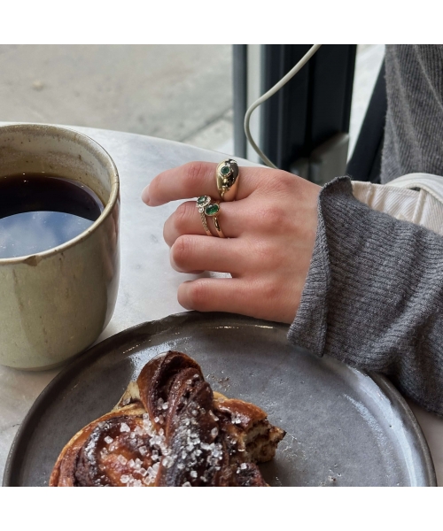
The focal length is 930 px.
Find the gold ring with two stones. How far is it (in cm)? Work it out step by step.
Location: (209, 212)
Opposite edges: (203, 196), (221, 237)
Span in the image = √((221 − 203)² + (237 − 196)²) = 45 px
Real span ≈ 2.4 cm
Distance = focal length × real span / span in the image = 930 × 2.4 / 45 = 49.6 cm
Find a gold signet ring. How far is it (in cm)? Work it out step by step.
Location: (227, 179)
Opposite edges: (227, 158), (227, 200)
Span in the image = 200 − 158 = 42 px
Real span ≈ 2.2 cm
Distance = focal length × real span / span in the image = 930 × 2.2 / 42 = 48.7 cm
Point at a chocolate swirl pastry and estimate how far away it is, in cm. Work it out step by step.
Location: (170, 435)
Opposite edges: (64, 448), (282, 430)
Span in the image = √((282 − 64)² + (448 − 430)²) = 219 px
Real span ≈ 9.0 cm
Distance = focal length × real span / span in the image = 930 × 9.0 / 219 = 38.2 cm
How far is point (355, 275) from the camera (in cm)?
45.2
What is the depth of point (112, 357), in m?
0.436
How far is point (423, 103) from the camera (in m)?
0.587
